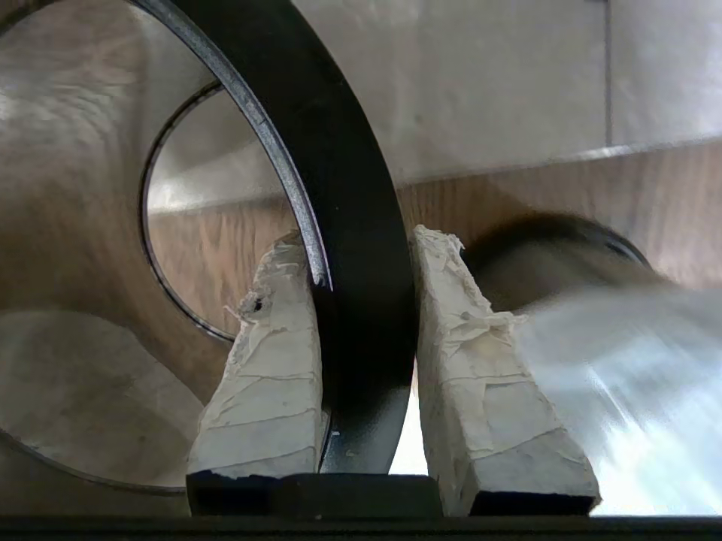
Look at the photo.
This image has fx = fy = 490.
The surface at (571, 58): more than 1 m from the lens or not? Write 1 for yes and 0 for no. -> 0
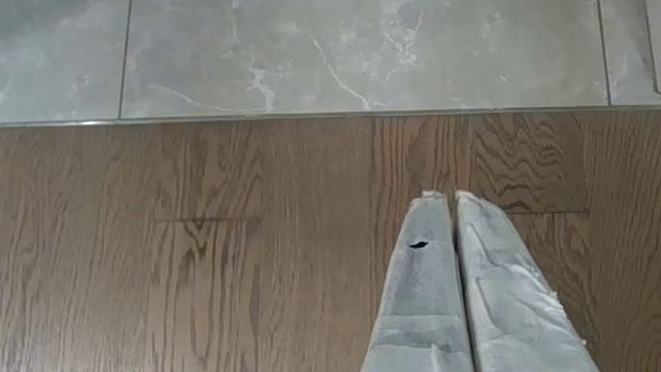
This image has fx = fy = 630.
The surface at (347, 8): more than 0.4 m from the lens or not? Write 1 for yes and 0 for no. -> 1
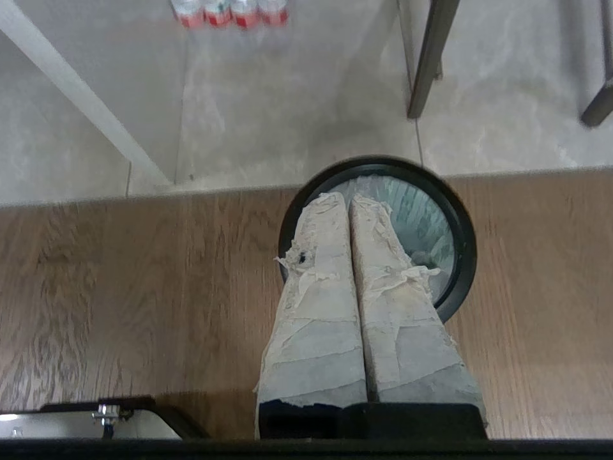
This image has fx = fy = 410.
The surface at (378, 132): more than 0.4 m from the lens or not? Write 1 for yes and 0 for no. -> 1
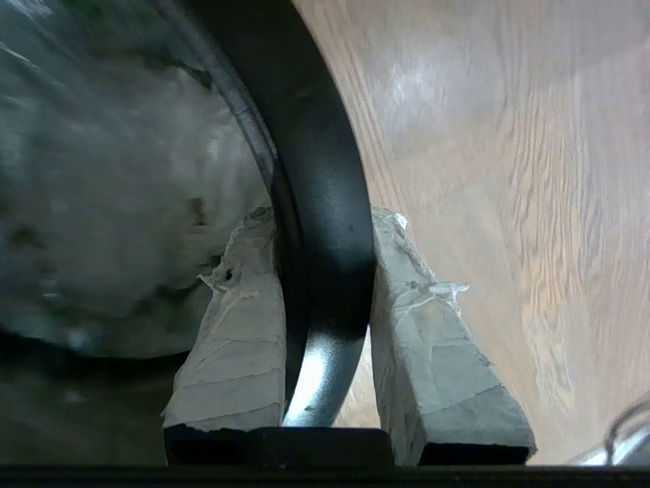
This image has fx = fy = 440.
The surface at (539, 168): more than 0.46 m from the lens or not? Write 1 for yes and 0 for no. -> 1
